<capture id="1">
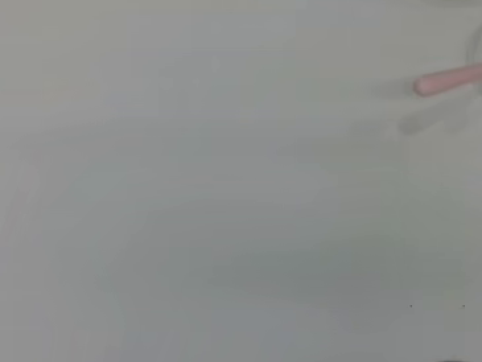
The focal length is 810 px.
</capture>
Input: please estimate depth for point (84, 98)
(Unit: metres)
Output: approx. 0.567 metres
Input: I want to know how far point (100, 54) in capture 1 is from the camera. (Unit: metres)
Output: approx. 0.584 metres
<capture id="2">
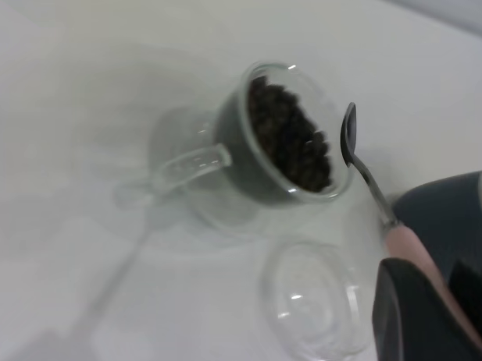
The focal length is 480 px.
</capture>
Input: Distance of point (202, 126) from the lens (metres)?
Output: approx. 0.332 metres
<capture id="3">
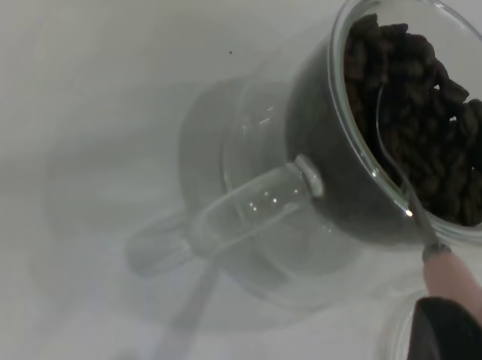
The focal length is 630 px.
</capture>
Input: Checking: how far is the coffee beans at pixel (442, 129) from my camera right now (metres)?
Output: approx. 0.214 metres
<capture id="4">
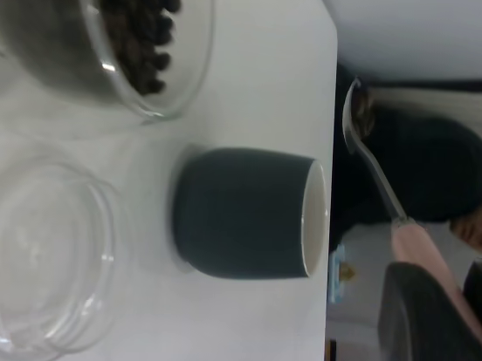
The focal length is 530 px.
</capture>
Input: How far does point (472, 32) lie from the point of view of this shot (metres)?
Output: approx. 0.937 metres
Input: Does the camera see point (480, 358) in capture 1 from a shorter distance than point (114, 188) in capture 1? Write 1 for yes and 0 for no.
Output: 1
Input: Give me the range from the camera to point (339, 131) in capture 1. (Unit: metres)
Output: approx. 0.538 metres
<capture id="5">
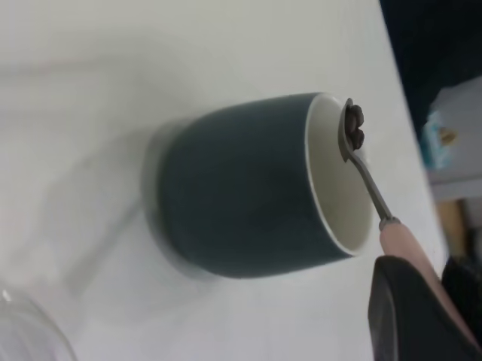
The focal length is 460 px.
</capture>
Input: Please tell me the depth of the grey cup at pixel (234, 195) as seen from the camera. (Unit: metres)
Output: approx. 0.205 metres
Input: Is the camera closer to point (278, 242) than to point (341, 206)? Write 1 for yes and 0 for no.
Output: 1
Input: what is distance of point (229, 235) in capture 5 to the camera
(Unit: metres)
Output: approx. 0.213 metres
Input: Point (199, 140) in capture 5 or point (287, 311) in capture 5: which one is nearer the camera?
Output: point (199, 140) in capture 5
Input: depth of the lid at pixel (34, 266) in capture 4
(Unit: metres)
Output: approx. 0.232 metres
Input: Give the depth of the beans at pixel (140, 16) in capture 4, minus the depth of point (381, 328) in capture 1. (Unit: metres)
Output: -0.285 metres
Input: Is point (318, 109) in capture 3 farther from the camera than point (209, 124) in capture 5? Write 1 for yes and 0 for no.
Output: 0
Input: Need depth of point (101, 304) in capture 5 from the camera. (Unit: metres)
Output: approx. 0.203 metres
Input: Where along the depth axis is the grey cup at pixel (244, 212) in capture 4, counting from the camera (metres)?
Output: approx. 0.327 metres
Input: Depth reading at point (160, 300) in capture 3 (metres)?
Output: approx. 0.211 metres
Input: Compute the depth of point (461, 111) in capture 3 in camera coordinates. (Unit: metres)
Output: approx. 0.221 metres
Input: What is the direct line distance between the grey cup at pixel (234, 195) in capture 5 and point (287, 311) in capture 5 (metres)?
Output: approx. 0.156 metres
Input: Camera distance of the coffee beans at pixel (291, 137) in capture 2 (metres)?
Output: approx. 0.282 metres
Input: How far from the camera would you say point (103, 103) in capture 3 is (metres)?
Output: approx. 0.228 metres
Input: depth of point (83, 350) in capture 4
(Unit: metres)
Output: approx. 0.268 metres
